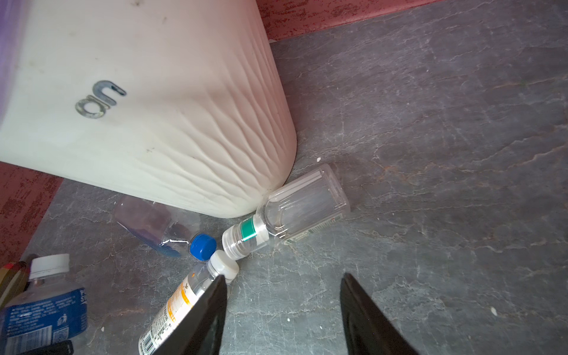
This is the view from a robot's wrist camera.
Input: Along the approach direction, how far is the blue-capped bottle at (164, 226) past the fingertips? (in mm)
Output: ~153 mm
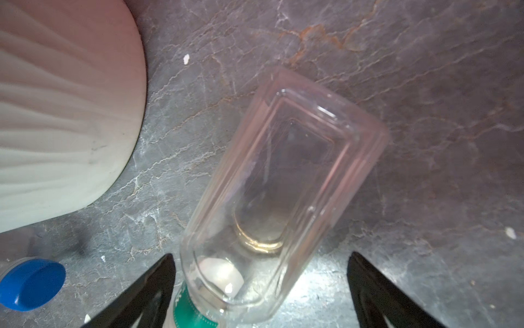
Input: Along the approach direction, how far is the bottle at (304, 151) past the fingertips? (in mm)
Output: ~52 mm
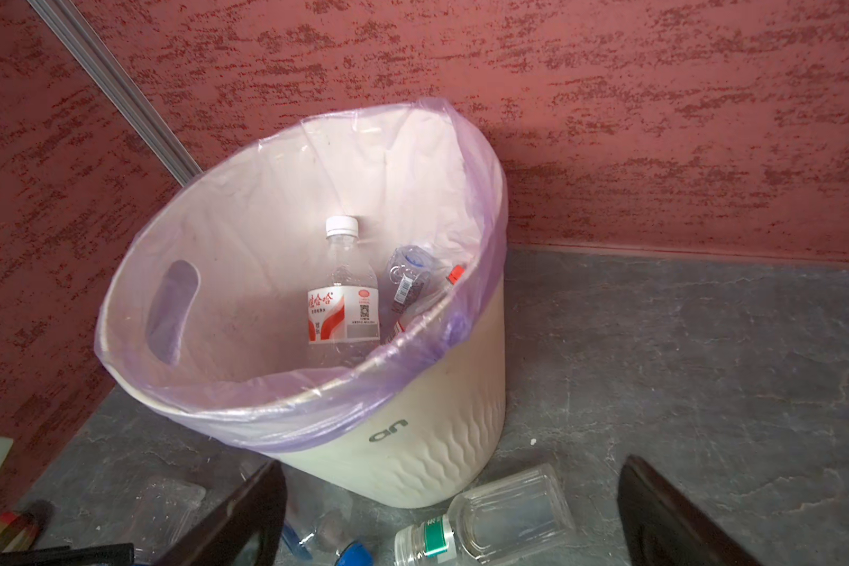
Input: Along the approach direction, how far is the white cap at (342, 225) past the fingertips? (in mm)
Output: ~290 mm
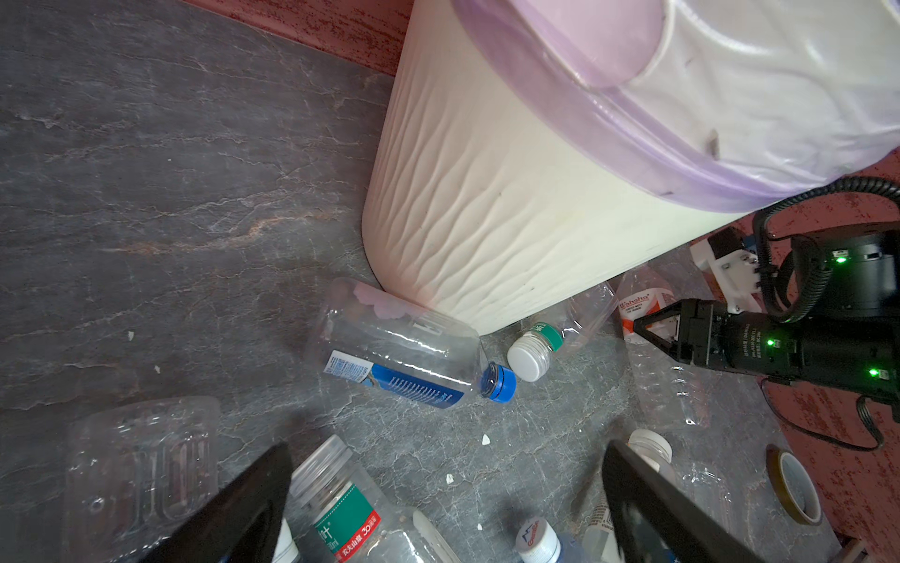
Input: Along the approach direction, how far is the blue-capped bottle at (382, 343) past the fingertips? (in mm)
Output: ~126 mm
